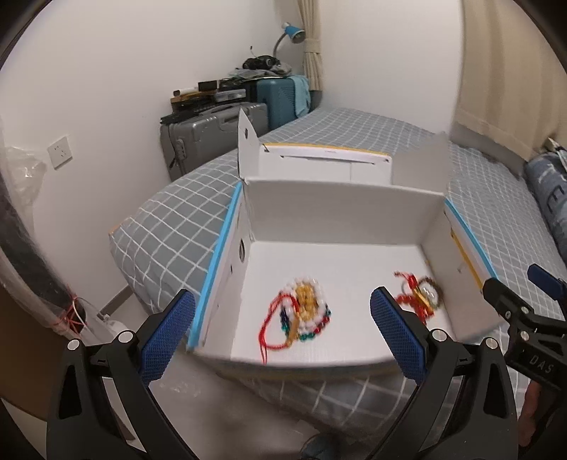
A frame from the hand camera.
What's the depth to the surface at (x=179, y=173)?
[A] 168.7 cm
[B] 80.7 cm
[B] 80.7 cm
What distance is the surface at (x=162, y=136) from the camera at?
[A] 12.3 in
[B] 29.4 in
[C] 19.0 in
[B] 29.4 in
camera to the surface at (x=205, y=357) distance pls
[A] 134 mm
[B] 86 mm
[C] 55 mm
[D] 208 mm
[A] 134 mm
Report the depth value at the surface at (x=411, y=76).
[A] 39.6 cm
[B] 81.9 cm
[B] 81.9 cm
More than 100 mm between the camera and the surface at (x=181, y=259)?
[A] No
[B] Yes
[B] Yes
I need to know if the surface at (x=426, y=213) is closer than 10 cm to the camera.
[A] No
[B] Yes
[A] No
